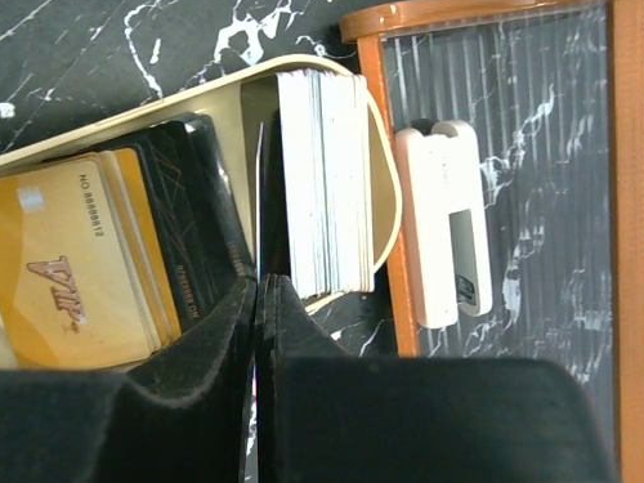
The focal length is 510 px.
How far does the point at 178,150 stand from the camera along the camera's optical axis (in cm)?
20.3

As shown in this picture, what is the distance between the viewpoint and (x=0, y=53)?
186 mm

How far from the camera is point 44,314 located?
191 millimetres

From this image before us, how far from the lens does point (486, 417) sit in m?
0.03

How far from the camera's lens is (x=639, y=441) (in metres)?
0.35

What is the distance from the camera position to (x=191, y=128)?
203 mm

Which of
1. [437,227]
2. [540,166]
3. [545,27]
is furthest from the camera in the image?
[540,166]

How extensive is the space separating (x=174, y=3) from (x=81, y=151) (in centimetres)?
7.7

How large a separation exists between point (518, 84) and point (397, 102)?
3.19 inches

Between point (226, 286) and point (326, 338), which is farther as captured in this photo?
point (226, 286)

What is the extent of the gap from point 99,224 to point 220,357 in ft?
0.43

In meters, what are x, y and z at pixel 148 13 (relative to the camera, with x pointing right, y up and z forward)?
(-0.073, 0.096, 0.206)

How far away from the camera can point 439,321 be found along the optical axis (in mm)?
267

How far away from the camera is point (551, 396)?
3.4cm

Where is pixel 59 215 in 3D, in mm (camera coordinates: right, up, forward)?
(-100, 10, 186)

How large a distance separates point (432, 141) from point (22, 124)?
17.9 centimetres

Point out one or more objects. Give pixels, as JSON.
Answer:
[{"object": "thin credit card", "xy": [267, 201]}]

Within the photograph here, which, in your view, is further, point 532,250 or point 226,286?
point 532,250
